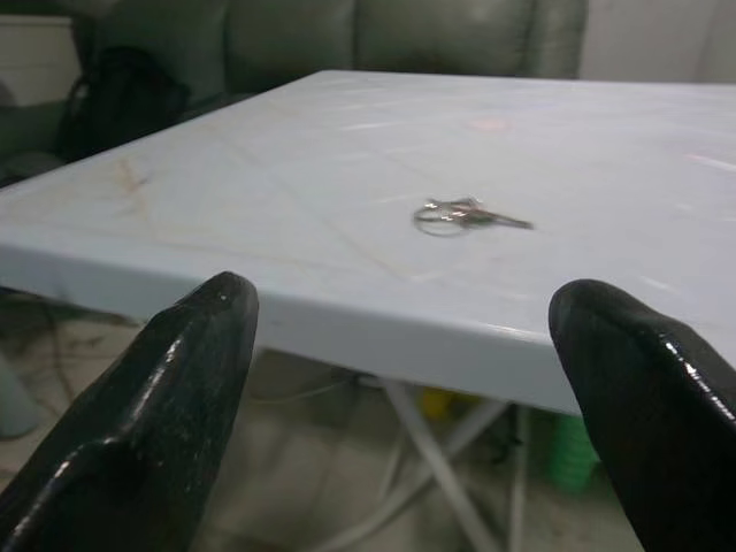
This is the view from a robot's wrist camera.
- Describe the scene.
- A small bunch of keys on a ring lies on a white table with some brownish marks. Two shiny black gripper fingers reach in from the bottom corners. Behind the table is a dark green padded sofa with a dark bag on the left, and metal table legs stand on the tiled floor below.
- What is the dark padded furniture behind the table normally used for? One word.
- Sitting
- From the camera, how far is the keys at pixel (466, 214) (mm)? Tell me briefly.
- About 318 mm.
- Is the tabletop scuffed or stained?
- Yes, it has brownish marks.
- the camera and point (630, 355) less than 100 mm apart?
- Yes
